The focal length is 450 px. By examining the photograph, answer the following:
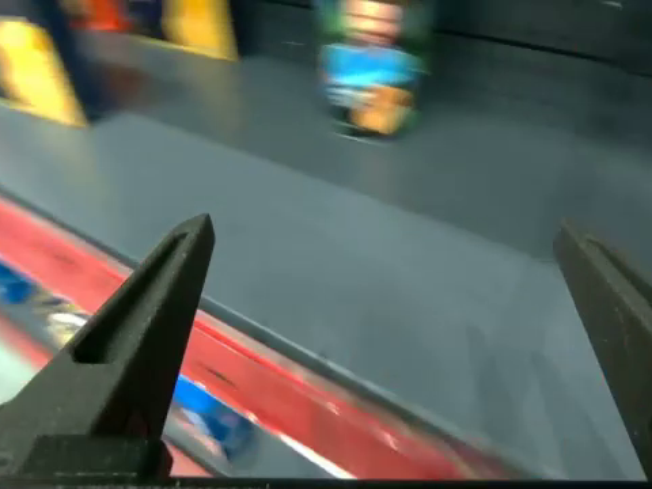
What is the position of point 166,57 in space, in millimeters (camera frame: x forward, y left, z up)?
(529, 185, 218)

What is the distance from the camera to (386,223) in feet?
0.985

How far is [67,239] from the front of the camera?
0.321 m

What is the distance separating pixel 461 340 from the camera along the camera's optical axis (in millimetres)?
230

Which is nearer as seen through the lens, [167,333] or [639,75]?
[167,333]

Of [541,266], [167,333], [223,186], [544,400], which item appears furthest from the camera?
[223,186]

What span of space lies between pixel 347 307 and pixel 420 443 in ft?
0.260

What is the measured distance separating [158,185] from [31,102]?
0.599 ft

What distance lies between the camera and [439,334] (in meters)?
0.233

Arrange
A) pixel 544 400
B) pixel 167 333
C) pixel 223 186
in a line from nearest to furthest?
1. pixel 167 333
2. pixel 544 400
3. pixel 223 186

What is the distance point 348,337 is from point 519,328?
0.302 ft

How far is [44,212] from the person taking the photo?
1.109 feet

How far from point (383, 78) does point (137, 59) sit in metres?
0.324

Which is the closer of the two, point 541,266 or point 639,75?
point 541,266

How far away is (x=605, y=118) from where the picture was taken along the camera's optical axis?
37.9 cm

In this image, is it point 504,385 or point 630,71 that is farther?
point 630,71

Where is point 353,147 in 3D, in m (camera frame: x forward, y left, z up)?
(0.373, -0.024, 0.082)

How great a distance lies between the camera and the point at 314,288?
263mm

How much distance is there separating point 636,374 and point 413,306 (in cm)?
16.4

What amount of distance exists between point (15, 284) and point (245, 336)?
2.375ft

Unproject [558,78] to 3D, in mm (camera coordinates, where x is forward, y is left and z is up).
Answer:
(380, -207, 148)

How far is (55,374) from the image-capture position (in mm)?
77

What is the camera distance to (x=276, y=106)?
435 millimetres
